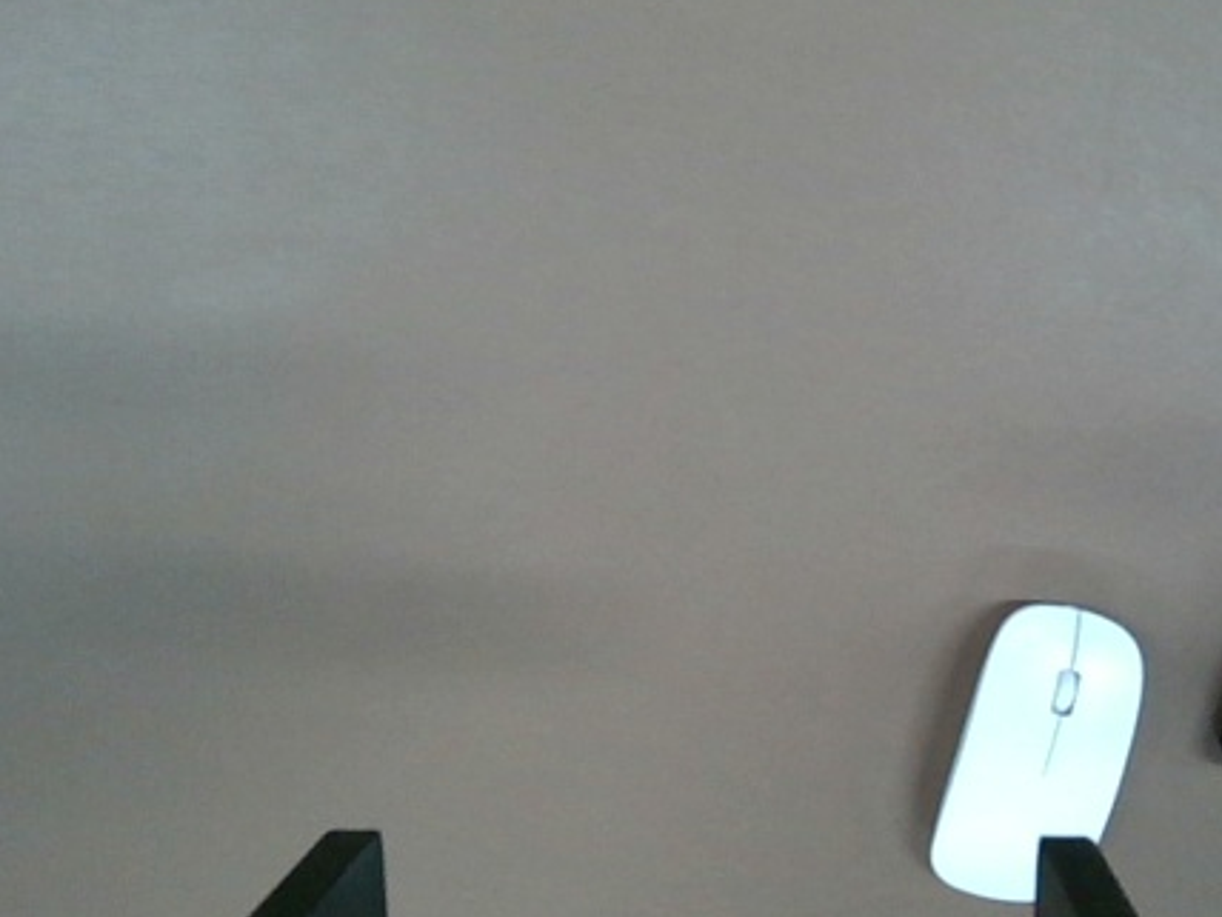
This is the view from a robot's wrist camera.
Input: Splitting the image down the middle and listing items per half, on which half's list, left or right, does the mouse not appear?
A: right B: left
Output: B
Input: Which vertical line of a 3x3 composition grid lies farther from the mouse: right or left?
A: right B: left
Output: B
